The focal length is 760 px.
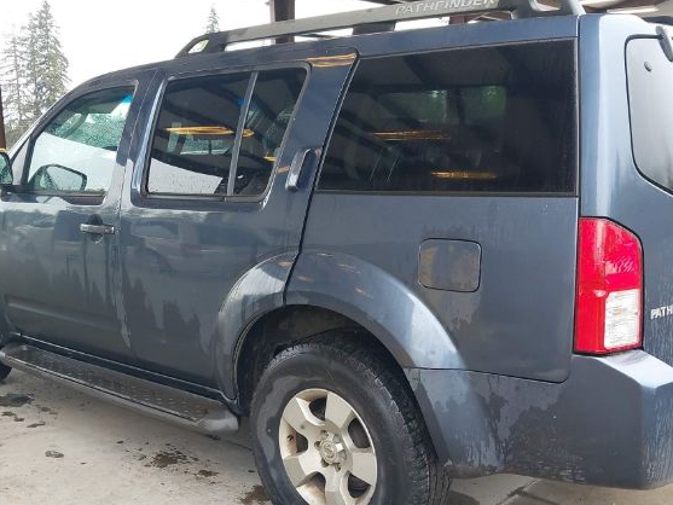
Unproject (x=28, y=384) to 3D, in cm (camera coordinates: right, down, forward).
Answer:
(-186, 80, 456)

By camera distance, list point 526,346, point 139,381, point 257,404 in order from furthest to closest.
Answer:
point 139,381
point 257,404
point 526,346

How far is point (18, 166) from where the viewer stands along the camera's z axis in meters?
3.95

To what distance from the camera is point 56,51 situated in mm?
12809

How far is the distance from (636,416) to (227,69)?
200 centimetres

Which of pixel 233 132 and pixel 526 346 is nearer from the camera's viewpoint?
pixel 526 346

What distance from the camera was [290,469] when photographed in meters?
2.75

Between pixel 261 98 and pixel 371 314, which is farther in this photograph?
pixel 261 98

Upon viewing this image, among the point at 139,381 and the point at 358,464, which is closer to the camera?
the point at 358,464

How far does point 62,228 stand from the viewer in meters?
3.55

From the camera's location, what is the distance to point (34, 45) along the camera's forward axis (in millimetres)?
12768

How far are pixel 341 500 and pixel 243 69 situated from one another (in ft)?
5.53

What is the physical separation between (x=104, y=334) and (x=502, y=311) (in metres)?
2.00

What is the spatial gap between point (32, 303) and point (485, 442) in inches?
99.0

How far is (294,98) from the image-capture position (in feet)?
9.19

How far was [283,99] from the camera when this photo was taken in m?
2.84

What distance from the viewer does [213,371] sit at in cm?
304

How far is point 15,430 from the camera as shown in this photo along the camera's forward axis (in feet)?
12.7

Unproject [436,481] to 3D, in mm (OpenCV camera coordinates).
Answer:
(331, 755, 2475)

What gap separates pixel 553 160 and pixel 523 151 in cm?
10

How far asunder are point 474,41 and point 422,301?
827mm

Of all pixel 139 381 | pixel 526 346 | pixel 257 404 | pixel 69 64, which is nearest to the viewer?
pixel 526 346

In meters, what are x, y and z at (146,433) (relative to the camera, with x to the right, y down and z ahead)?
(-0.96, 0.92, 3.83)
